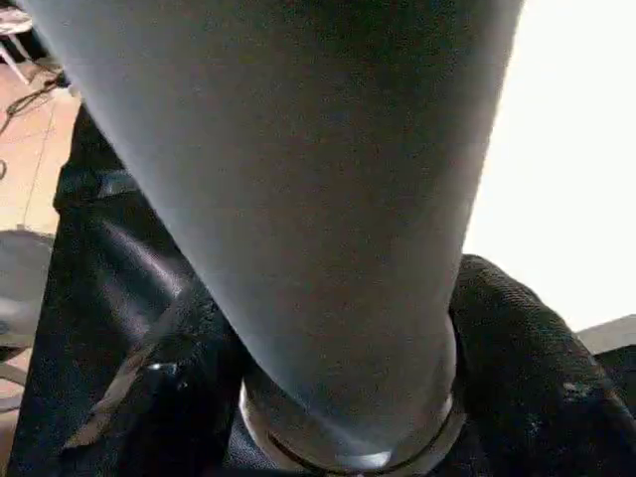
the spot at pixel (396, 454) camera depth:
0.088 m
